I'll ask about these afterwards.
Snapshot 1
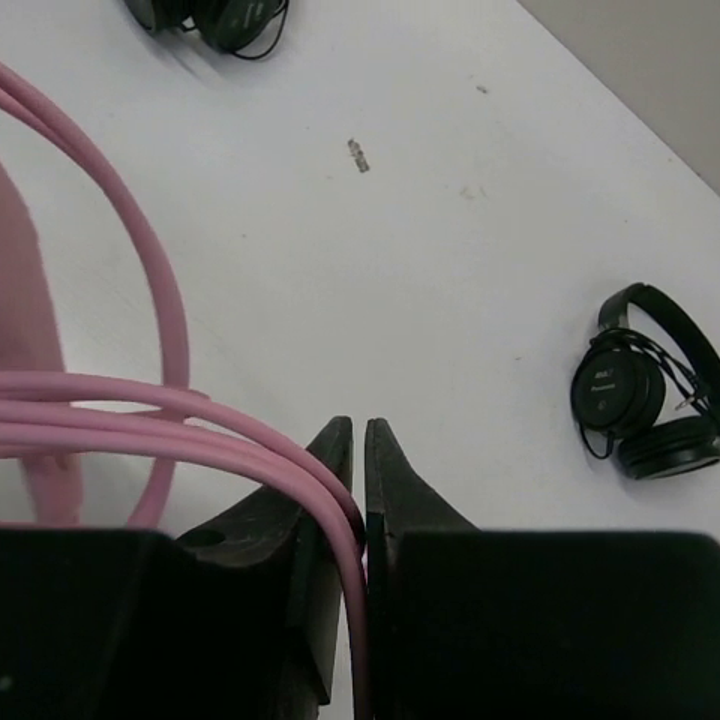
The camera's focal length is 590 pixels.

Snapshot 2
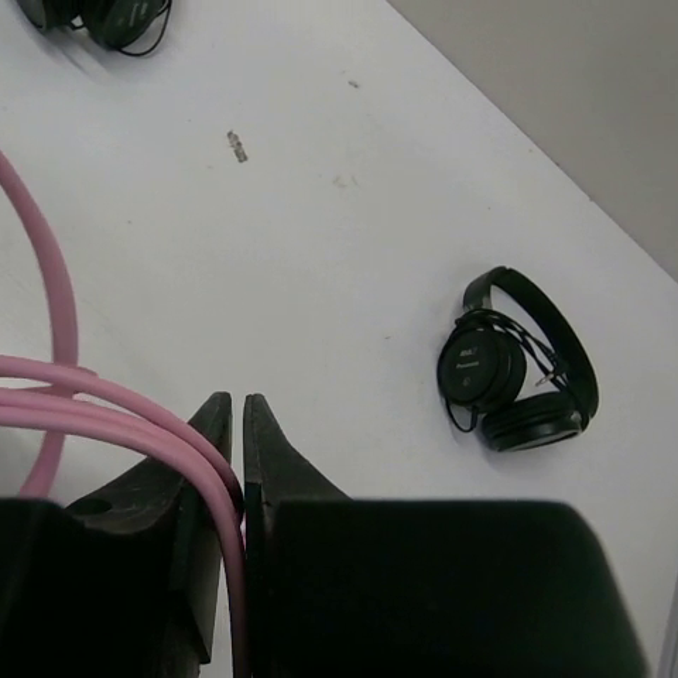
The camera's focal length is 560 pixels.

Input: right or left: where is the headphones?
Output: right
